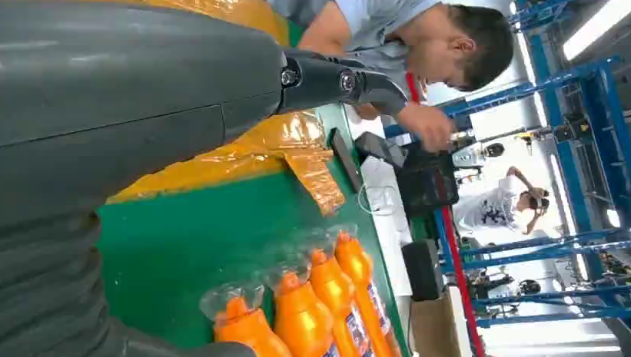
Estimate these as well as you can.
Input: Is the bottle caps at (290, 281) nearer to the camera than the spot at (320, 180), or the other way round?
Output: The bottle caps at (290, 281)
